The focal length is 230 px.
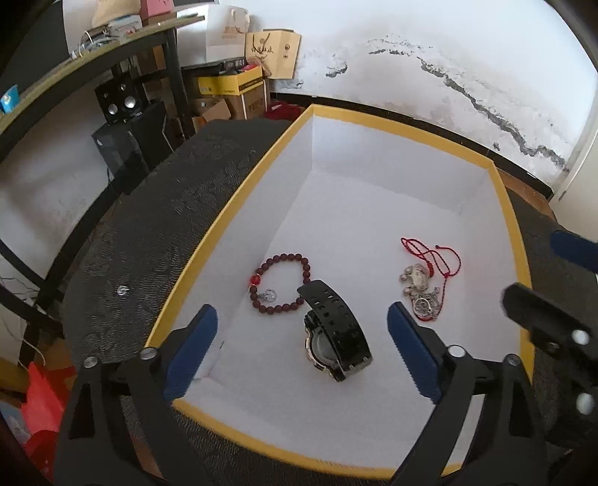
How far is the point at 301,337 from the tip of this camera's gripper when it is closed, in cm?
8.4

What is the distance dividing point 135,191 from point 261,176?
288 mm

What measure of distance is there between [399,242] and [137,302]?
0.317m

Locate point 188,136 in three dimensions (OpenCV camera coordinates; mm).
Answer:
(-445, -422, 772)

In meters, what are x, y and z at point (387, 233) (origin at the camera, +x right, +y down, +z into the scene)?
(0.105, -0.010, 0.261)

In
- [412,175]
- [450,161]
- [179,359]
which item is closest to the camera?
[179,359]

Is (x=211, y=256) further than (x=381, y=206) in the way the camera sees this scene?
No

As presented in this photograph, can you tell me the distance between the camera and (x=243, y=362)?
0.593ft

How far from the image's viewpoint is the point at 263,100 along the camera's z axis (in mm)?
1201

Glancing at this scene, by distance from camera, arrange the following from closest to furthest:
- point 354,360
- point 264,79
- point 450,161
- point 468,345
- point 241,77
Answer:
1. point 354,360
2. point 468,345
3. point 450,161
4. point 241,77
5. point 264,79

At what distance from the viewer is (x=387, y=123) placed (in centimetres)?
22.7

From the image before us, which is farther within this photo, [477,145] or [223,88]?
[477,145]

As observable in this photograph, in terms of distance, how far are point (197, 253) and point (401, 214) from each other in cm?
25.2

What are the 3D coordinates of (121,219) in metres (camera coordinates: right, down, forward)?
(-0.282, -0.036, 0.281)

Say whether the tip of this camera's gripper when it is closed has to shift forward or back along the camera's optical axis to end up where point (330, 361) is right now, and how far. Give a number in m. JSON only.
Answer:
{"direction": "forward", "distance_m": 0.021}

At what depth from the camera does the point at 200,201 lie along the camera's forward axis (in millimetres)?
295

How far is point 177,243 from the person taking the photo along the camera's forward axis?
0.840 ft

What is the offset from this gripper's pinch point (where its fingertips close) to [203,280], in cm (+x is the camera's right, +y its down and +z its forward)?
(-6.2, -1.0, 0.6)

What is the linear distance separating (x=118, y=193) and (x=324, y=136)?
121.6cm

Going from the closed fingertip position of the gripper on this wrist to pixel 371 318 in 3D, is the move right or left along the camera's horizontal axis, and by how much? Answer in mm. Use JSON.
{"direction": "right", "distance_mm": 69}

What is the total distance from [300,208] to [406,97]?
4.571ft

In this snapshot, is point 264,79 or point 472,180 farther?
point 264,79

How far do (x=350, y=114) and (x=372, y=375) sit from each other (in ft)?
0.907

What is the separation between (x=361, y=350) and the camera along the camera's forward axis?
139mm

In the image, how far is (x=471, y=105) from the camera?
0.954 metres

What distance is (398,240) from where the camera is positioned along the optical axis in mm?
256

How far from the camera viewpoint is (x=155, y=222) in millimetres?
275
